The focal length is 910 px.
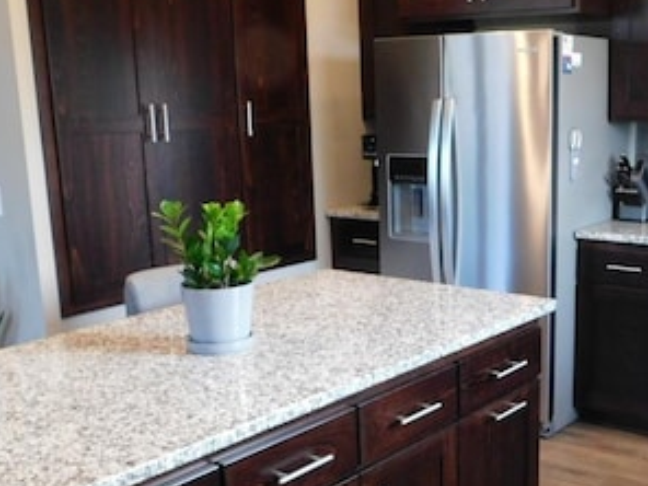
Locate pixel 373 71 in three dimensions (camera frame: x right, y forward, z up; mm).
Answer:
(260, 4683, 863)

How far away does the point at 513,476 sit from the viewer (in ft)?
8.45

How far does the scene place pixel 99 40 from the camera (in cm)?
377

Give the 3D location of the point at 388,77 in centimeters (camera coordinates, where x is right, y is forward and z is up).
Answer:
(30, 415, 74)

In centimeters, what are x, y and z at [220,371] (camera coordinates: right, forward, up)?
(-23, 204, -29)

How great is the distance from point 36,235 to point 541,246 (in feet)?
6.59

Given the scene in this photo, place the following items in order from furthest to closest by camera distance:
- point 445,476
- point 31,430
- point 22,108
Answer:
point 22,108 > point 445,476 > point 31,430

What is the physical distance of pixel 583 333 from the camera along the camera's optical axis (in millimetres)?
3950

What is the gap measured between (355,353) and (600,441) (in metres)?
2.16

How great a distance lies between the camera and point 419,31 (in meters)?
4.65

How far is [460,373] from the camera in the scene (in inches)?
90.5

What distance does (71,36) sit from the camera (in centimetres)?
369

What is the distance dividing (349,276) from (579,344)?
1.49 m

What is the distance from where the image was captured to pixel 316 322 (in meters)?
2.41

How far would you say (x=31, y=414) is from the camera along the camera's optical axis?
1.81m

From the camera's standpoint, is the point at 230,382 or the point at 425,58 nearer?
the point at 230,382

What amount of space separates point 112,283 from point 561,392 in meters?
1.99

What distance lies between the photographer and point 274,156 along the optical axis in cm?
449

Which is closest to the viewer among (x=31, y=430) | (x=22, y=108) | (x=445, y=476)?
(x=31, y=430)

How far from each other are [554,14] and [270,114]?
141 centimetres

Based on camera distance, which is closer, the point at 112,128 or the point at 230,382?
the point at 230,382

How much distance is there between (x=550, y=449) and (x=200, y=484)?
2468 millimetres

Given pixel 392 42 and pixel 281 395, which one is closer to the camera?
pixel 281 395
